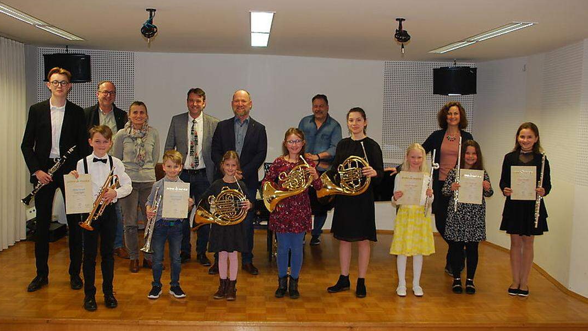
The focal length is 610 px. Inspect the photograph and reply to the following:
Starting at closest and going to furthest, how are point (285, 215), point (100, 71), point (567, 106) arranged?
point (285, 215), point (567, 106), point (100, 71)

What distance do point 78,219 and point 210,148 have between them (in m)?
1.57

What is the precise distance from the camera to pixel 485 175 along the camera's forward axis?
231 inches

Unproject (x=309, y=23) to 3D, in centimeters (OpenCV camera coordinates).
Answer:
(14, -132, 573)

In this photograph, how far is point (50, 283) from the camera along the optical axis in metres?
5.86

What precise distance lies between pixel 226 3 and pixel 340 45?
2782 mm

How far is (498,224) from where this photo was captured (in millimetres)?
8339

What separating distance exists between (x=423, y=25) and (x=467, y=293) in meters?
2.60

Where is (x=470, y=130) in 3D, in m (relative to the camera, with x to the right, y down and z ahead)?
(2.63, -0.52, 9.22)

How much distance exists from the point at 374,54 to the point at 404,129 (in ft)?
4.77

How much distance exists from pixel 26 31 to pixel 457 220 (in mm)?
5018

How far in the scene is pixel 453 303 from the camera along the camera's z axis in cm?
566

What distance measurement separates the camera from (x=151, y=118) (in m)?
8.77

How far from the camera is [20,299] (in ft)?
17.6

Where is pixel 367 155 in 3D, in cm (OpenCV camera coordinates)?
(65, -9, 550)

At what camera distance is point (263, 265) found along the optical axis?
687 cm

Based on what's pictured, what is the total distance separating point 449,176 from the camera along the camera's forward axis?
19.6 ft

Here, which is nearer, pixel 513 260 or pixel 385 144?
pixel 513 260

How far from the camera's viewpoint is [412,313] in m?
5.33

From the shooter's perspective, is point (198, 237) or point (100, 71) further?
point (100, 71)

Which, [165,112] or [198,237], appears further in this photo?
[165,112]

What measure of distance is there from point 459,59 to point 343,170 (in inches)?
160

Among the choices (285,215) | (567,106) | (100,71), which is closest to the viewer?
(285,215)
